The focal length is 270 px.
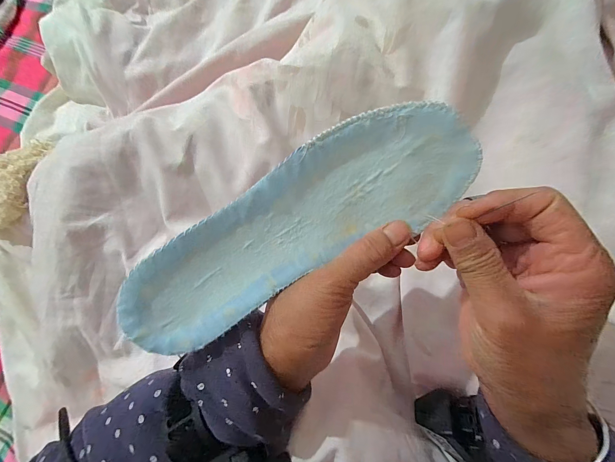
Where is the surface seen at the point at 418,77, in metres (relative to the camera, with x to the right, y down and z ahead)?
(0.115, -0.159, 0.275)

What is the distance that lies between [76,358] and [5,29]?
709mm

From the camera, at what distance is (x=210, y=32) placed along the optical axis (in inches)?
17.63

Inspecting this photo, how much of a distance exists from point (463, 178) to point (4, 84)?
0.823 metres

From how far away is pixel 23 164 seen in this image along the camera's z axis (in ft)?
1.238

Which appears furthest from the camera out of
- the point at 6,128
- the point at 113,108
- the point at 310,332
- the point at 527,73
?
the point at 6,128

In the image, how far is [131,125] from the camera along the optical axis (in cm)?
30.5

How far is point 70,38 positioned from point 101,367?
0.495 m

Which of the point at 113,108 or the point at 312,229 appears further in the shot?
the point at 113,108

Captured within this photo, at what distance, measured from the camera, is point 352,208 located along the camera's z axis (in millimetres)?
170

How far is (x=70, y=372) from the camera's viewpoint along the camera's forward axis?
0.999 feet

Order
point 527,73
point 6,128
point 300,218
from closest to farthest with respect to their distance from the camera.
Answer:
1. point 300,218
2. point 527,73
3. point 6,128

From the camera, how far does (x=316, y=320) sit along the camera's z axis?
0.481ft

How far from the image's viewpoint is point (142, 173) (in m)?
0.306

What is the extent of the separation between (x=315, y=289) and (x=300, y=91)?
0.237m

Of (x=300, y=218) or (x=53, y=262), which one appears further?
(x=53, y=262)

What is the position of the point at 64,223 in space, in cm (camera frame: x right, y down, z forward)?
(-26.1, -0.8, 28.5)

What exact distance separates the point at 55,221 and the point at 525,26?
54.2 centimetres

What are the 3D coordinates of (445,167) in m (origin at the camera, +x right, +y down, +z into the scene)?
(0.089, -0.041, 0.170)

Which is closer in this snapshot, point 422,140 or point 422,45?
point 422,140

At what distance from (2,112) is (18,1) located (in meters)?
0.243

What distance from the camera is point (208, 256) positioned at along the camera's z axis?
6.33 inches

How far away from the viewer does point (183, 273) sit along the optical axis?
0.160 meters
